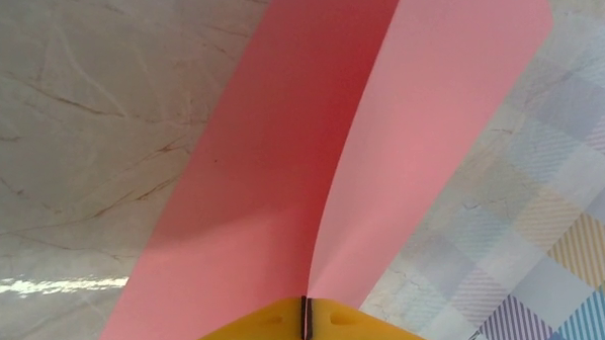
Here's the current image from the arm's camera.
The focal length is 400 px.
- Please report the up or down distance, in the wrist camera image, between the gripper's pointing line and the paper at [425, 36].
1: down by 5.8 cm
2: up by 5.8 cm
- 2
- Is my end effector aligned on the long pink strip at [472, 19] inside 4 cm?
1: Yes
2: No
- 2
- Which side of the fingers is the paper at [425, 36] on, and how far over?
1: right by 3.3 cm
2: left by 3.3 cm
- 1
